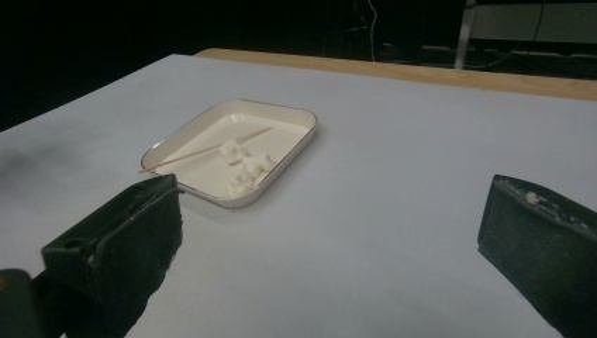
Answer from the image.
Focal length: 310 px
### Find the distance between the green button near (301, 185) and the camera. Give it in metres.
Not in the image

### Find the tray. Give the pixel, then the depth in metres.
(292, 149), 0.287 metres

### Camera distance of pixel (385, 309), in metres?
~0.184 metres

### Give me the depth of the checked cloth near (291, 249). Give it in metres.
No checked cloth visible

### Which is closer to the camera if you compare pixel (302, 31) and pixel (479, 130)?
Pixel (479, 130)

